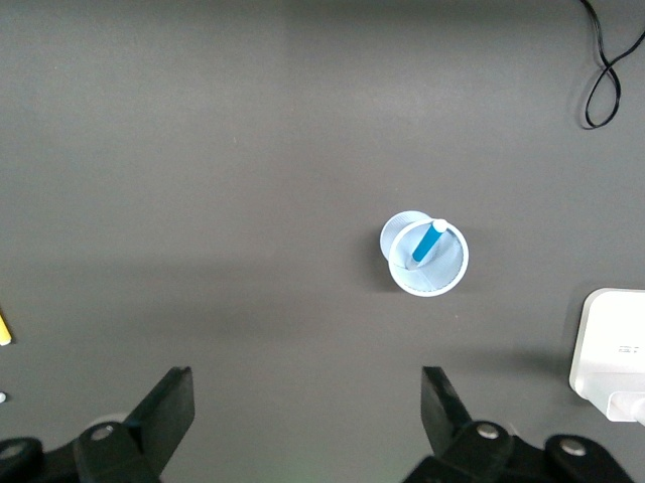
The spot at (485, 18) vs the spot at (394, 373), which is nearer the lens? It looks like the spot at (485, 18) is nearer.
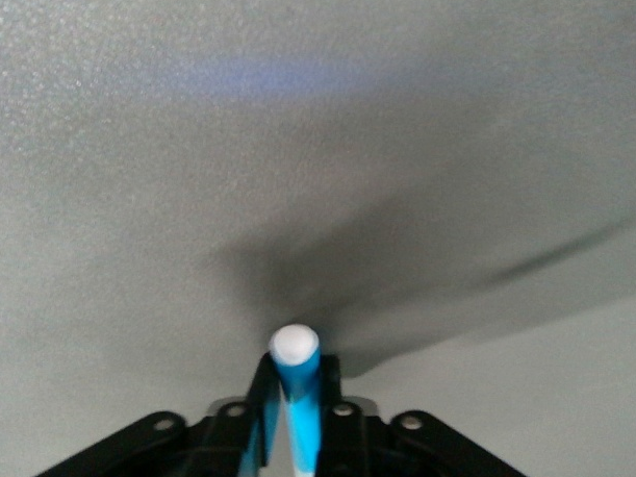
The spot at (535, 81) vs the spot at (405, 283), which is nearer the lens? It looks like the spot at (535, 81) is nearer.
